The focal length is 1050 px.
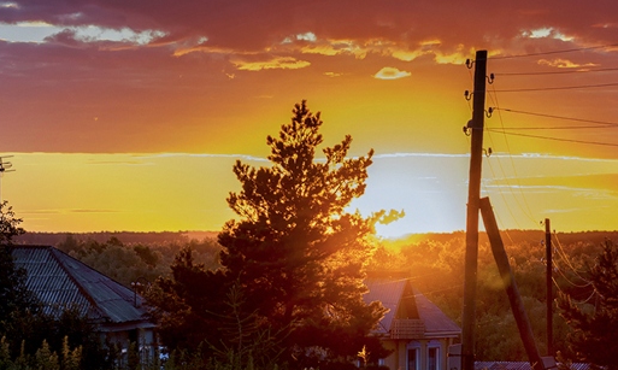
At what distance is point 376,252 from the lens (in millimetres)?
37221

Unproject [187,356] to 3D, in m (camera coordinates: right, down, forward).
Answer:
(-2.20, 3.10, 18.85)

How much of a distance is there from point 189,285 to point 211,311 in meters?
1.80

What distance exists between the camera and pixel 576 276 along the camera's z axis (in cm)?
7137

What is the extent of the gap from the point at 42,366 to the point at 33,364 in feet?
4.66

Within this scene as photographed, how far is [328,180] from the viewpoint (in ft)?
120

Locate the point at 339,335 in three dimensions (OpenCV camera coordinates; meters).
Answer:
(0.97, 4.87, 34.06)

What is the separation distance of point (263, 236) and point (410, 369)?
2745cm

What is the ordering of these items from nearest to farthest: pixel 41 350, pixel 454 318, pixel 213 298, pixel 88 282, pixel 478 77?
1. pixel 41 350
2. pixel 478 77
3. pixel 213 298
4. pixel 88 282
5. pixel 454 318

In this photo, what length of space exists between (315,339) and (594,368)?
38.7 ft

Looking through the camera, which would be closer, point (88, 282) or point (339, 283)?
point (339, 283)

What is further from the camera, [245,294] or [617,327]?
[617,327]

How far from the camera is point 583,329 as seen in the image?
41462 millimetres

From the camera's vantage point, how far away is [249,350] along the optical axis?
1811cm

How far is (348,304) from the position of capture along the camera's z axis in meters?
35.3

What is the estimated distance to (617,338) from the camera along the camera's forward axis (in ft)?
130

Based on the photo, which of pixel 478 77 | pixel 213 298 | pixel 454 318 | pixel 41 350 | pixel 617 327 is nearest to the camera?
pixel 41 350

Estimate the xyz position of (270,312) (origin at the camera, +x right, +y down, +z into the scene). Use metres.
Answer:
(-1.25, 4.15, 34.06)

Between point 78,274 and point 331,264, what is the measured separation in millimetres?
22669

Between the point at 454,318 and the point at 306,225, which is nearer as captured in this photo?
the point at 306,225

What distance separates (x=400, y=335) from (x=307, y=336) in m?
23.6

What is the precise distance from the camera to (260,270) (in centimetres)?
3423

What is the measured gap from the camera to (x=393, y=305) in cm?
5724
